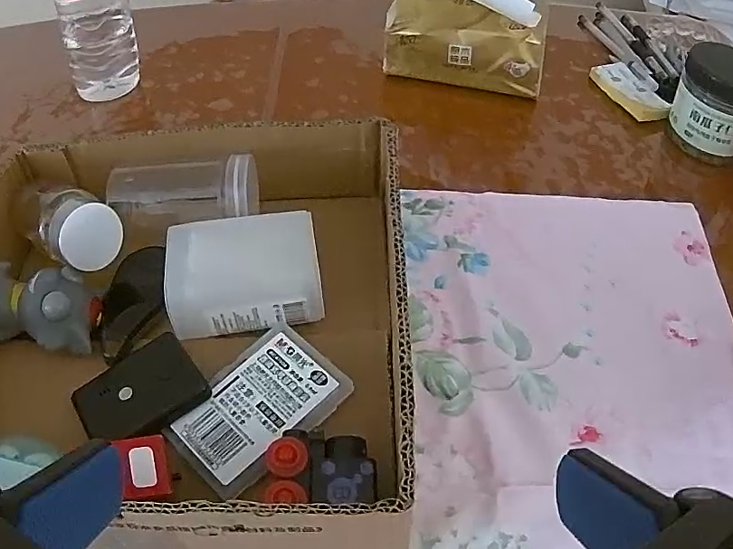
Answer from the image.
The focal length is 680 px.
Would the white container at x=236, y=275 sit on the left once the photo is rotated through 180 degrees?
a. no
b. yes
a
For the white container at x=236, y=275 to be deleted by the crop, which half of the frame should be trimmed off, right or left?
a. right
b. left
b
